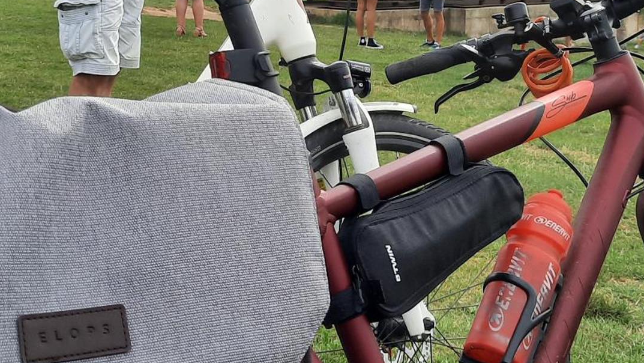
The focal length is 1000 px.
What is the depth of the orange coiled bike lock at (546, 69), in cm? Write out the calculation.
Edge pixels: (523, 80), (569, 60)
Real span: about 9.9 cm
Span in the image = sqrt((569 - 523)^2 + (80 - 60)^2) = 50 px
Depth = focal length * real span / span in the image = 1000 * 9.9 / 50 = 198.0 cm
